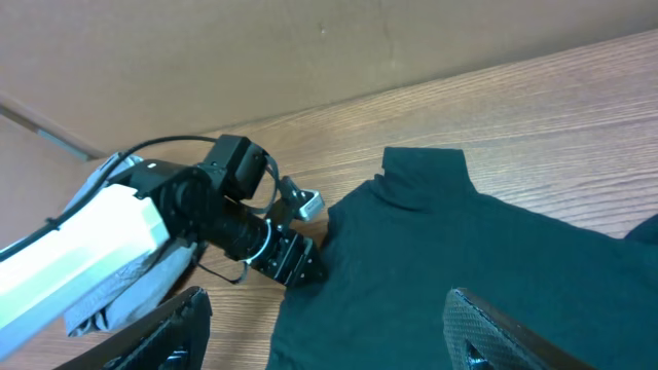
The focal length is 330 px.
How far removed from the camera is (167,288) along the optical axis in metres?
0.566

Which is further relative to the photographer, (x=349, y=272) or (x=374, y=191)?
(x=374, y=191)

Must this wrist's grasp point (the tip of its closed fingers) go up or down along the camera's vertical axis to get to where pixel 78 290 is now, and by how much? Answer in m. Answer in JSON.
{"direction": "down", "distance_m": 0.046}

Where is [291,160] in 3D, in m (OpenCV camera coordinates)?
(-0.068, -0.045, 0.663)

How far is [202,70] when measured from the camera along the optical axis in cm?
62.6

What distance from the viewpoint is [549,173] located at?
1.546 feet

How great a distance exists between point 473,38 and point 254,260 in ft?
1.661

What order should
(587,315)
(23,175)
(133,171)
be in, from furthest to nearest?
1. (23,175)
2. (587,315)
3. (133,171)

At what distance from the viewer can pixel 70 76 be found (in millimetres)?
643

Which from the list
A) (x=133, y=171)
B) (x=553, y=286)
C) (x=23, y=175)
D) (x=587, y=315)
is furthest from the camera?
(x=23, y=175)

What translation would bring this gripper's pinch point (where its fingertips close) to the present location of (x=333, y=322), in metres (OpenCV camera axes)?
(0.011, 0.163, 0.379)

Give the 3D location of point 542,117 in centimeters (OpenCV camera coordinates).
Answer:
(33.9, -10.3, 51.8)

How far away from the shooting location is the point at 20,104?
0.721m

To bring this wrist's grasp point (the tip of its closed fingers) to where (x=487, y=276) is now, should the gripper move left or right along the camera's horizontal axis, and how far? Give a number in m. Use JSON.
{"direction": "right", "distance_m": 0.211}

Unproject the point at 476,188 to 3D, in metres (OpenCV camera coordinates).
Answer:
(0.226, 0.007, 0.498)

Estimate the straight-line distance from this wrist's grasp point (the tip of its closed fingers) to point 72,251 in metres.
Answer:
0.242

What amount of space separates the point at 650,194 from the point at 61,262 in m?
0.624

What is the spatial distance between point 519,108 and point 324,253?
1.297 feet

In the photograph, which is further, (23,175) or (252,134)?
(23,175)

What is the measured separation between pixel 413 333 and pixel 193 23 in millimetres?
570

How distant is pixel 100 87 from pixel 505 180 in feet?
2.513

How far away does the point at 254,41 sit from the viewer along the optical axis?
56.8 centimetres

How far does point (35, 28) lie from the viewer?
548 millimetres

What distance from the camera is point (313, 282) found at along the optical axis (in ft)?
1.687

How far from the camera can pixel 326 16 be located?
0.526 metres

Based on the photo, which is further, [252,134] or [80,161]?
[80,161]

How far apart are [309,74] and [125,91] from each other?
15.09 inches
